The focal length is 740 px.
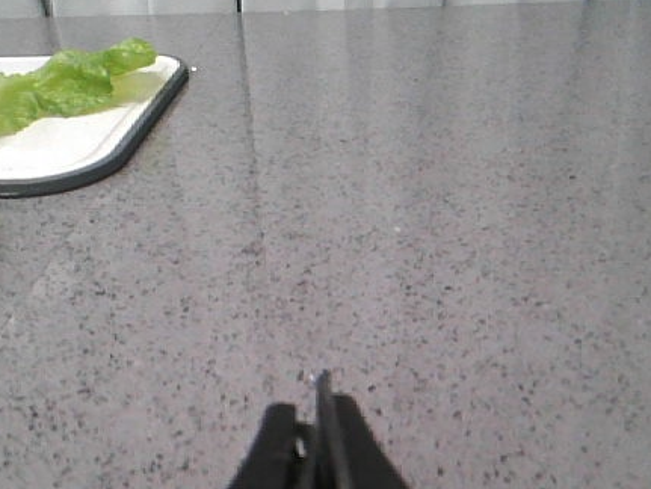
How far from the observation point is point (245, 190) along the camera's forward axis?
36.8 centimetres

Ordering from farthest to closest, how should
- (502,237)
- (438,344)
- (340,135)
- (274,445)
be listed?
(340,135) > (502,237) > (438,344) > (274,445)

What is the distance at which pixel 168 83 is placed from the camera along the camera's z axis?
50.9 centimetres

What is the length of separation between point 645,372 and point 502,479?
70 millimetres

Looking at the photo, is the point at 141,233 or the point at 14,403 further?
the point at 141,233

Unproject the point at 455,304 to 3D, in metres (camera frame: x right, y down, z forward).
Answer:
(0.048, 0.022, 0.277)

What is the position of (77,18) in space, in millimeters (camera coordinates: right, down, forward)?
(-245, -223, 733)

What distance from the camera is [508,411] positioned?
22.6 cm

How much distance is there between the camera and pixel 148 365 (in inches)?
9.78

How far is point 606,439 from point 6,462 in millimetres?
172

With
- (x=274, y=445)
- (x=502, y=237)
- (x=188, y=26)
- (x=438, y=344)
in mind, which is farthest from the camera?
(x=188, y=26)

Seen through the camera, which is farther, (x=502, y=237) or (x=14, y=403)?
(x=502, y=237)

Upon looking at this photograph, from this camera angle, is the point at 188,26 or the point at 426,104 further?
the point at 188,26

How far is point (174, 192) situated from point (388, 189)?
0.107 m

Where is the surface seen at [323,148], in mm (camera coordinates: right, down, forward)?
(-1, -54, 416)

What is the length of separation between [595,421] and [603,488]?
0.026 m

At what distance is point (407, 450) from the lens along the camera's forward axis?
0.212m

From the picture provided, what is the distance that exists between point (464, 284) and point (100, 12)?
59.0 cm

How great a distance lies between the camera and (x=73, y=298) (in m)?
0.286

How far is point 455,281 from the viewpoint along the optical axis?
29.0 centimetres

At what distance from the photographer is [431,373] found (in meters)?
0.241

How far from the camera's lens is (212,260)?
0.309 metres

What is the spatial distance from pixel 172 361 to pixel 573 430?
128 mm
